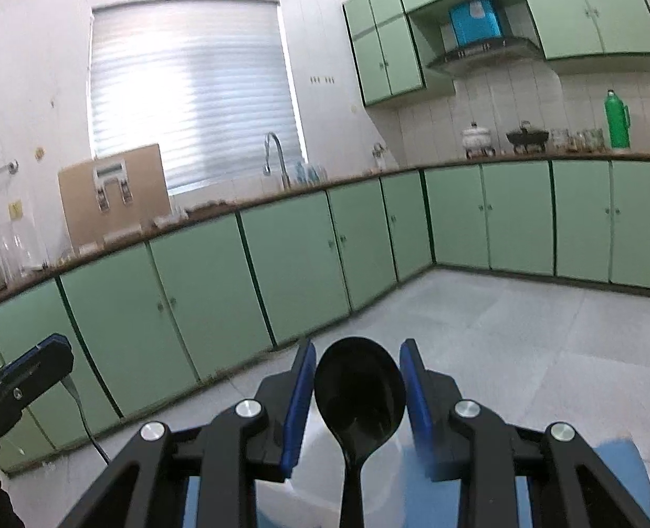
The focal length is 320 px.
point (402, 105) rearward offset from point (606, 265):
1.27 metres
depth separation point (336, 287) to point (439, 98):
0.58 metres
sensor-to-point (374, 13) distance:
1.99 metres
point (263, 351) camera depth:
1.57 metres
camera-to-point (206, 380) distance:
1.40 metres
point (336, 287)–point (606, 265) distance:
1.56 metres
